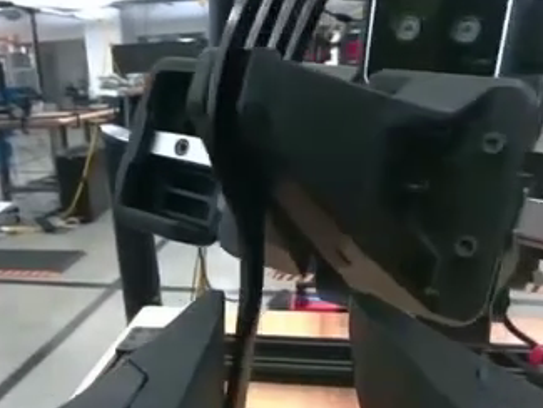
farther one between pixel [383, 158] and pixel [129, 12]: Pixel [129, 12]
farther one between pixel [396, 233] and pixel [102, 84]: Pixel [102, 84]
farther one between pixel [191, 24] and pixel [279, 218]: Pixel [191, 24]
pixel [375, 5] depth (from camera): 0.182 m
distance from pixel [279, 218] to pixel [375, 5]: 0.095 m
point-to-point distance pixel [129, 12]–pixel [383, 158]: 5.744 m
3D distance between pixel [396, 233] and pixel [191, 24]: 5.710 m
